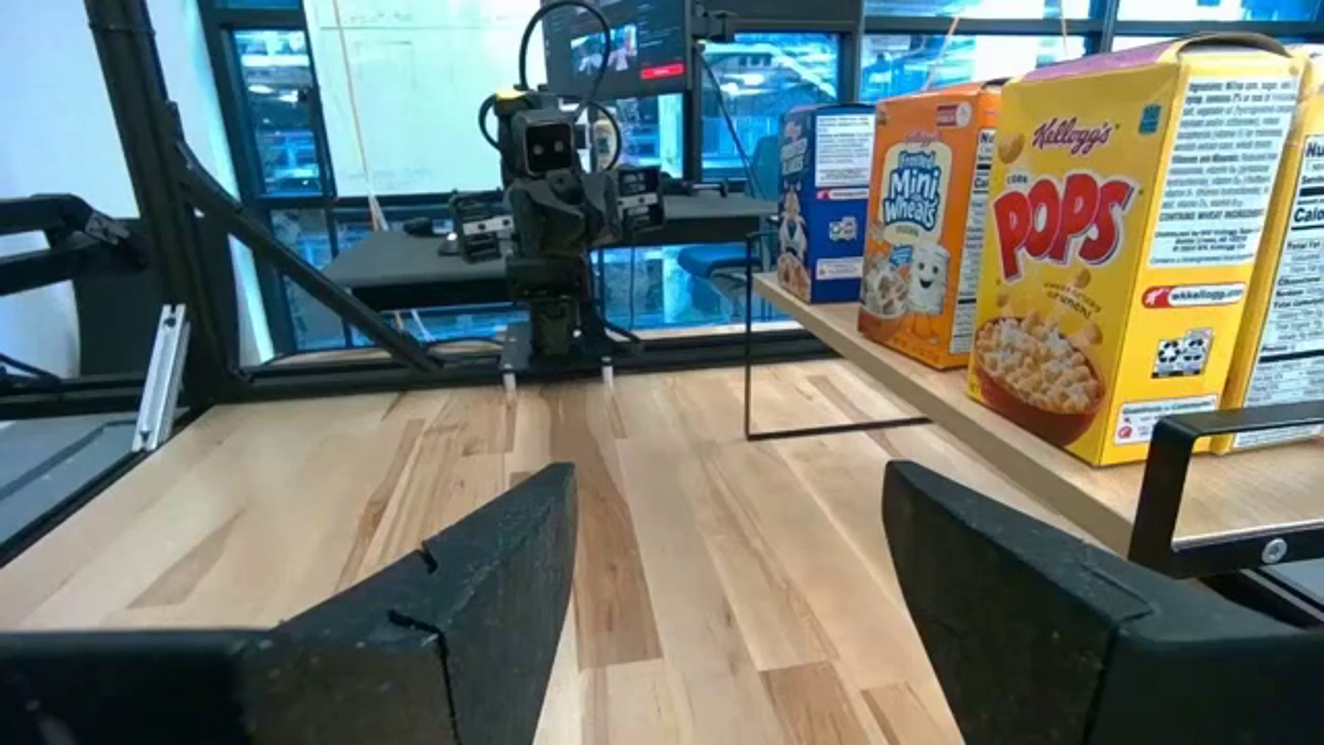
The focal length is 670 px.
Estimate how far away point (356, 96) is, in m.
2.96
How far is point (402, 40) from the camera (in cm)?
291.1
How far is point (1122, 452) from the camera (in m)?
0.21
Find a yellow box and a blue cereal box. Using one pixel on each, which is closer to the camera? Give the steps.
Yellow box: pixel (1275, 375), depth ≈ 19.7 cm
Blue cereal box: pixel (824, 131), depth ≈ 40.1 cm
Depths: 19.7 < 40.1
Answer: yellow box
